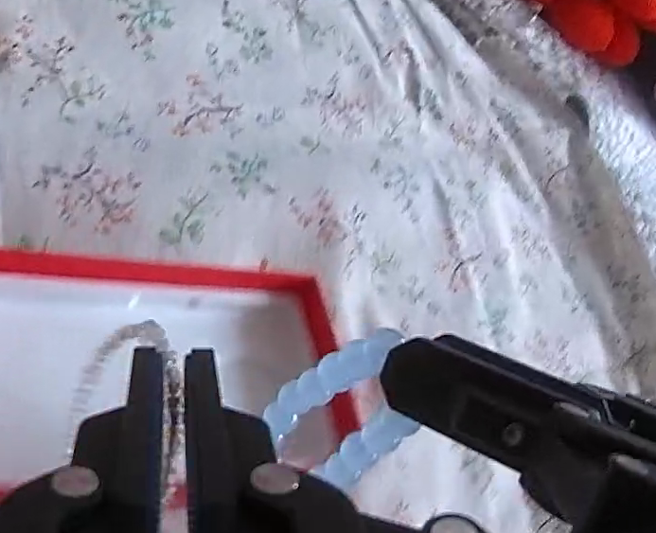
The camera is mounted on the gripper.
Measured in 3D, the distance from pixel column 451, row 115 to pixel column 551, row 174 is fourteen centimetres.
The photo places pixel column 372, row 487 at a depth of twenty-nine centimetres.
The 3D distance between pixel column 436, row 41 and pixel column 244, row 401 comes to forty-four centimetres.
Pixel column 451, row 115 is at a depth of fifty-one centimetres.
